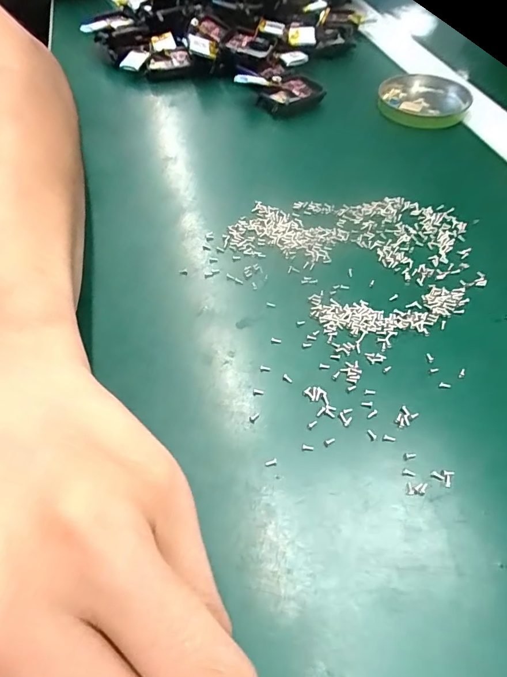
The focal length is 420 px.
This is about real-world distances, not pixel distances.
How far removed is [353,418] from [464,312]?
3.20 inches

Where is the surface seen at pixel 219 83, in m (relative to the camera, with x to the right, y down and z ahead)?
(-0.027, -0.204, 0.338)

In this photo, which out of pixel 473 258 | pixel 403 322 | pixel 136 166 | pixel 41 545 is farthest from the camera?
pixel 136 166

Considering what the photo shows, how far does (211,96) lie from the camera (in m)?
0.34

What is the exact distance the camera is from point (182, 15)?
0.37 m

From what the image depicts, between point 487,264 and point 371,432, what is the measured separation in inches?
4.71

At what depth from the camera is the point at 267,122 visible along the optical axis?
31.7cm

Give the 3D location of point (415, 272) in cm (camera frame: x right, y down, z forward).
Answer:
(8.3, -3.4, 21.6)

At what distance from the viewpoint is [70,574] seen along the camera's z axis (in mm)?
74

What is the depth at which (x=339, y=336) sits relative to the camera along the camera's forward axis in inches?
7.68

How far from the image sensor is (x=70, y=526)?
0.08 m

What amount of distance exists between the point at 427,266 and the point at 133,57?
296 mm

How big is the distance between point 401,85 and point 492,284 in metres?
0.21

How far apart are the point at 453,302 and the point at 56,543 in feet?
0.63

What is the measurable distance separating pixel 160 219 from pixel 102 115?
135mm

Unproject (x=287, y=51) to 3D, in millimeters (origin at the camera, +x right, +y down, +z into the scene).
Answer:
(27, -226, 333)

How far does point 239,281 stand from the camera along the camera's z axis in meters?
0.22

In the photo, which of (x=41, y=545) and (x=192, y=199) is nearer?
(x=41, y=545)

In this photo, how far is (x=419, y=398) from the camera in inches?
6.93

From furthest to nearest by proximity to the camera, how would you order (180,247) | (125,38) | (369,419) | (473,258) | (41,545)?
(180,247), (125,38), (473,258), (369,419), (41,545)

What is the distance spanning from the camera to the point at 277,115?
0.32 metres

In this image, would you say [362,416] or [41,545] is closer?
[41,545]

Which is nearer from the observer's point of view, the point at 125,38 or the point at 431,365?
the point at 431,365
